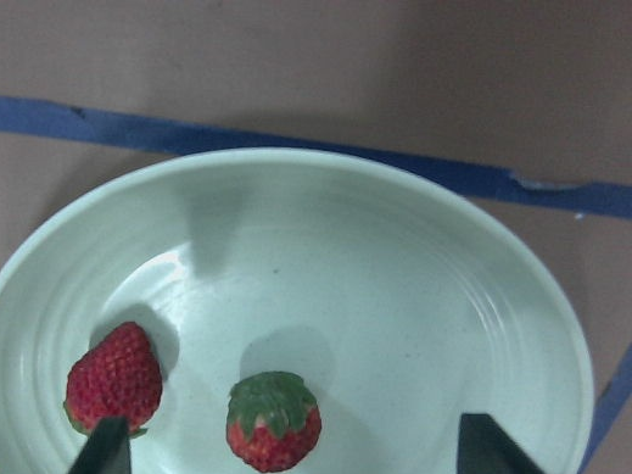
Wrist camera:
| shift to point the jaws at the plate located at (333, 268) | right: 1 cm, up: 4 cm |
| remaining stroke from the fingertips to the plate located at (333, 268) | 2 cm |
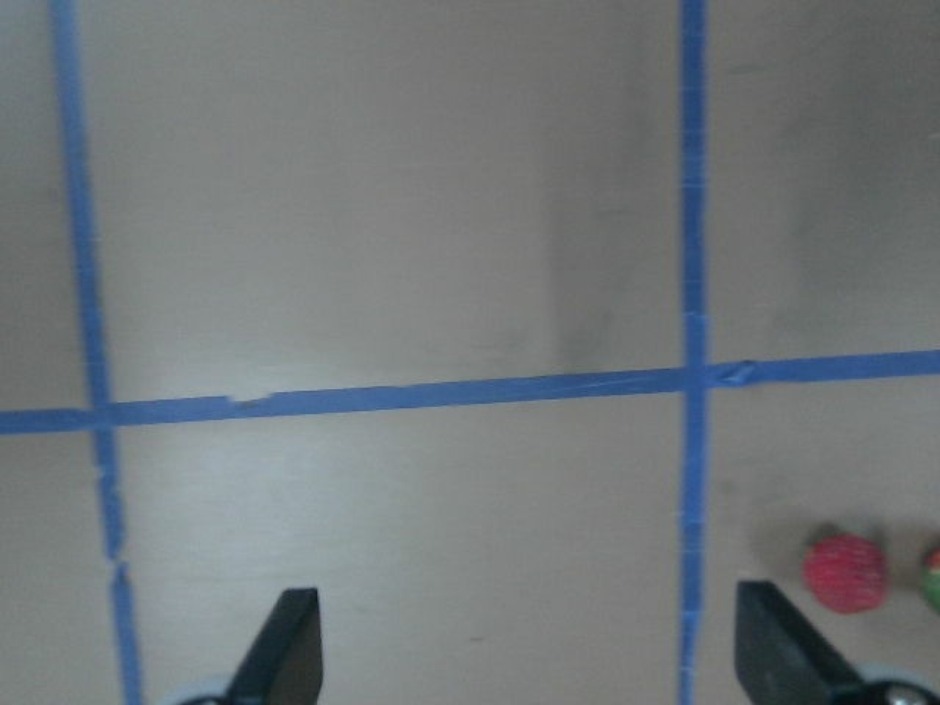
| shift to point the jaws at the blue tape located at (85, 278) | left: 17 cm, up: 8 cm |
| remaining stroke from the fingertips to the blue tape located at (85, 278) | 12 cm |
